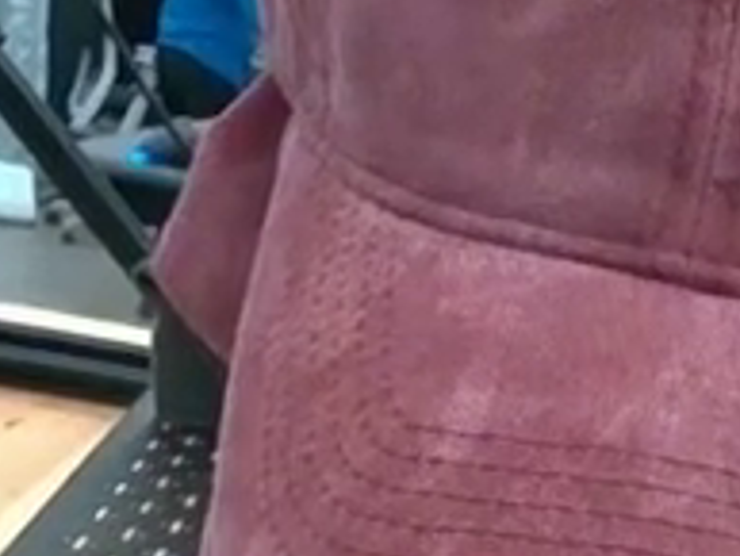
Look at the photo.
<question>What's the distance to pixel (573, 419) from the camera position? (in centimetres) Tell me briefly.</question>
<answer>The camera sees pixel (573, 419) at a depth of 17.0 cm.</answer>
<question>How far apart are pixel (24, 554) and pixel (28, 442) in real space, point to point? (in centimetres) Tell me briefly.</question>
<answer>The actual distance between pixel (24, 554) and pixel (28, 442) is close to 45.3 cm.</answer>
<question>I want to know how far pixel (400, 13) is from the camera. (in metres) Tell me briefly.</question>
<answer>The estimated depth of pixel (400, 13) from the camera is 0.185 m.</answer>
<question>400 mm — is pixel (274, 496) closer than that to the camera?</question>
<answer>yes</answer>
